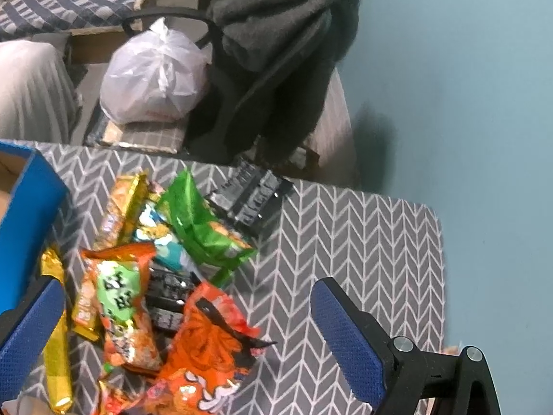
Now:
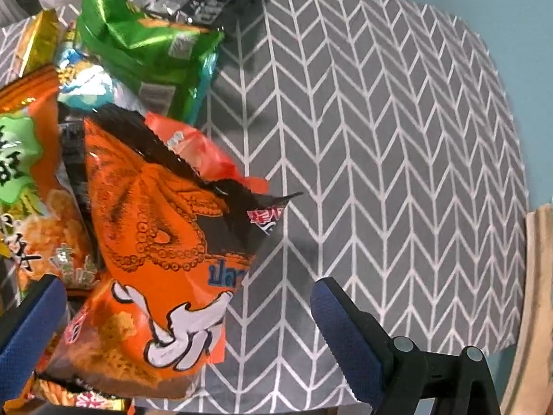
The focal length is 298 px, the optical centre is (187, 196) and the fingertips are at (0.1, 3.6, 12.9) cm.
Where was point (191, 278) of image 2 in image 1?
[226, 376]
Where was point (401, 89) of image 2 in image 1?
[356, 273]
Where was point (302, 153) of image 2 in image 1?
[282, 311]
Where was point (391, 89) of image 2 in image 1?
[349, 273]
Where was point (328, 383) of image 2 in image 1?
out of view
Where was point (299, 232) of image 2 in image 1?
[271, 354]
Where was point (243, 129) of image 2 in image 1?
[251, 292]
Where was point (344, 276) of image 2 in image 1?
[292, 381]
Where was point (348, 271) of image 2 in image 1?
[295, 378]
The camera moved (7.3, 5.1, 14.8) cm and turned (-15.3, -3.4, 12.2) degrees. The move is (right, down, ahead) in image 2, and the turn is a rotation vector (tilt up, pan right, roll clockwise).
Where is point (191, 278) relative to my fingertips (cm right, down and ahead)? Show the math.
In image 1: (226, 376)
Lens distortion: too large to triangulate
Depth by eye: about 13.5 cm
Right of the camera: about 0.2 cm
Down from the camera: about 3.9 cm
From the fingertips = (right, down, depth) - fingertips = (0.2, 3.9, 13.5) - (0.1, 3.6, 12.9) = (0.1, 0.3, 0.6) cm
Is that point where the fingertips would close? maybe
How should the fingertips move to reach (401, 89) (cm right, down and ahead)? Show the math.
In image 1: (356, 273)
Lens distortion: too large to triangulate
Depth by eye: about 19.3 cm
Right of the camera: about 18.3 cm
Down from the camera: about -9.0 cm
From the fingertips = (right, down, depth) - fingertips = (18.3, -9.0, 19.3) - (0.1, 3.6, 12.9) = (18.2, -12.6, 6.4) cm
Is that point where the fingertips would close? no
